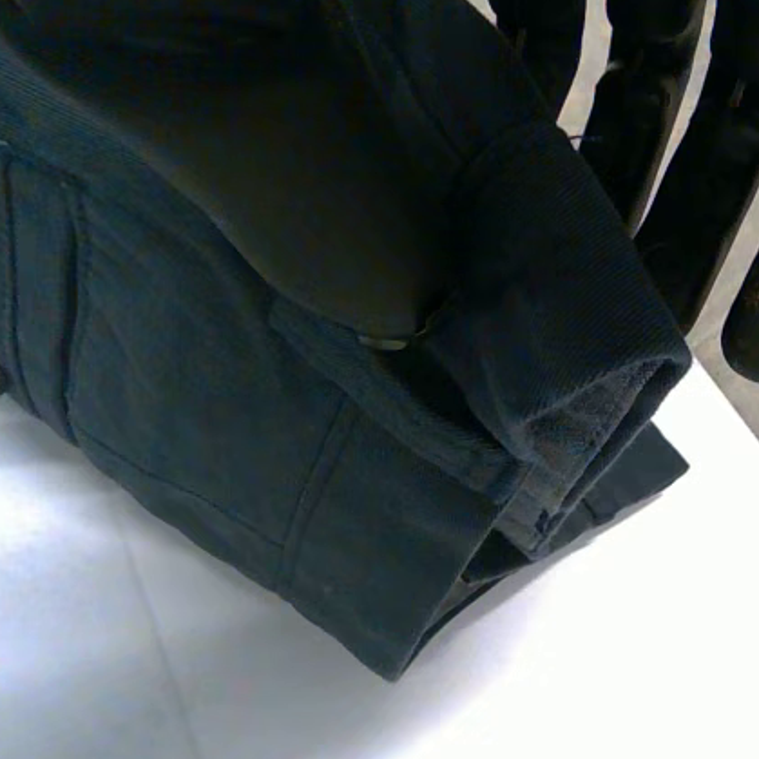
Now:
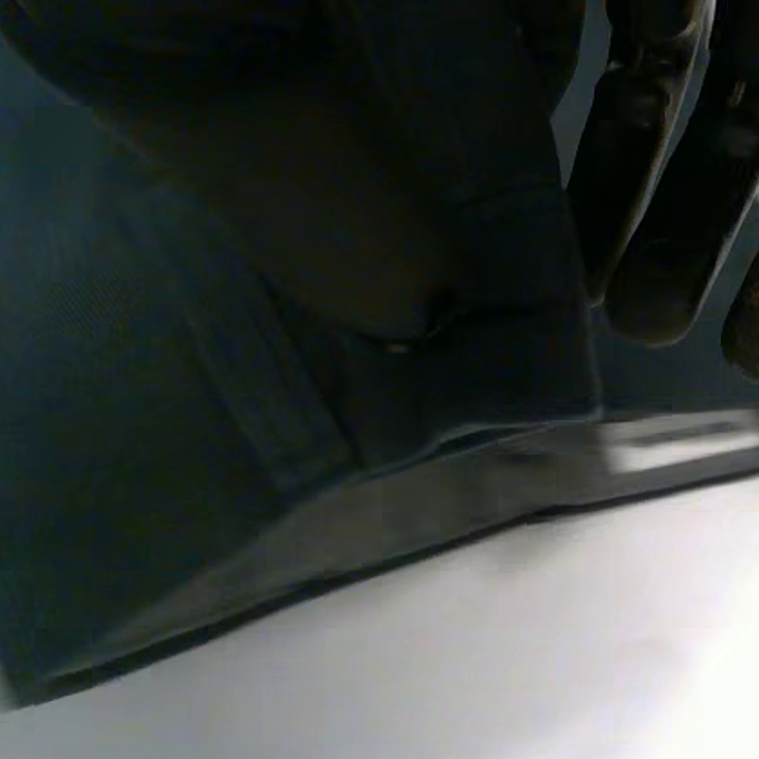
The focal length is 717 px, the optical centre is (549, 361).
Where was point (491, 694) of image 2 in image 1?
out of view
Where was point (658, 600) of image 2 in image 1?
out of view
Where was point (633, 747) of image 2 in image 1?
out of view
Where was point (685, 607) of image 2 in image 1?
out of view
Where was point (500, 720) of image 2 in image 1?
out of view
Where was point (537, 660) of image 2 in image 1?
out of view
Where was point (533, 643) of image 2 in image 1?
out of view
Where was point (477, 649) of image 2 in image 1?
out of view
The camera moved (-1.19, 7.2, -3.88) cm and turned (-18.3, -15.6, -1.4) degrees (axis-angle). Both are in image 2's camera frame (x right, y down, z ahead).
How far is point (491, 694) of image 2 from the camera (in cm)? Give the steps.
In image 1: out of view, so can't triangulate
Depth by eye: about 17.9 cm
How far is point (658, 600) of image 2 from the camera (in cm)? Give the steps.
In image 1: out of view, so can't triangulate
Depth by eye: about 21.8 cm
